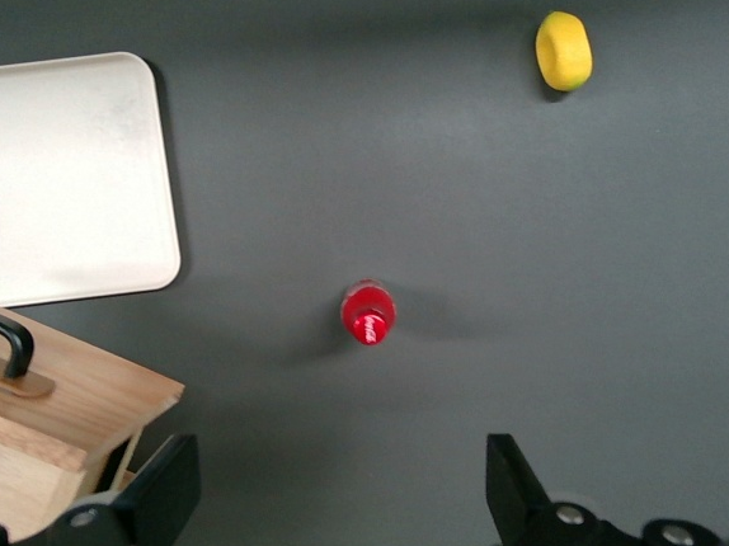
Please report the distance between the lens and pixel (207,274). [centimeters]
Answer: 57.8 centimeters
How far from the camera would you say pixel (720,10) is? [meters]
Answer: 0.561 meters
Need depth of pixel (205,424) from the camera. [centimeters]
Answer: 59.4 centimeters
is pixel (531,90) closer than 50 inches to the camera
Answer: Yes
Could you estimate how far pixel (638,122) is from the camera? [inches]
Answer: 22.4 inches
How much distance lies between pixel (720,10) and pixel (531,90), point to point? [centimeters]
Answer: 23.7 centimeters
